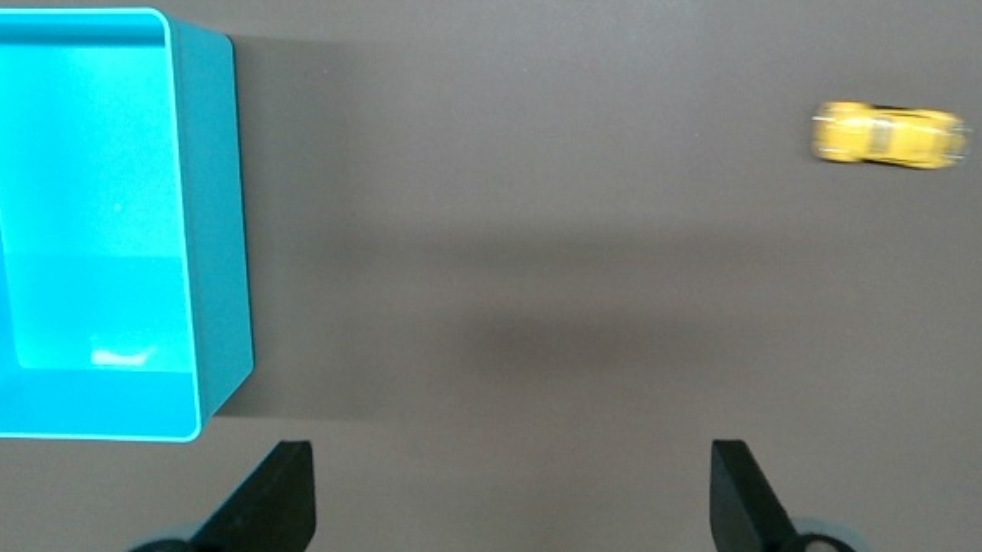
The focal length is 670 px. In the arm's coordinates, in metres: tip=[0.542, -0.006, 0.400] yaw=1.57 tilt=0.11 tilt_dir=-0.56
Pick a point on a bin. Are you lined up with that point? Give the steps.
Bin: at (216, 243)
Going straight down, the gripper lands at: (573, 181)
Error right in the picture ≈ -0.281 m
Error up in the picture ≈ -0.035 m
Picture right, in the arm's axes = (cos(yaw), sin(yaw)) = (cos(1.57), sin(1.57)) = (0.001, 1.000)
Picture up, in the arm's axes = (-sin(yaw), cos(yaw)) = (-1.000, 0.001)
Move = error right × picture right + error up × picture up = -0.281 × (0.001, 1.000) + (-0.035) × (-1.000, 0.001) = (0.035, -0.281) m
Goal = tip + move = (0.542, -0.006) + (0.035, -0.281) = (0.577, -0.287) m
Length of the move = √(0.035² + (-0.281)²) = 0.283 m
Lined up (within 0.02 m)? 0.283 ≥ 0.02, so no
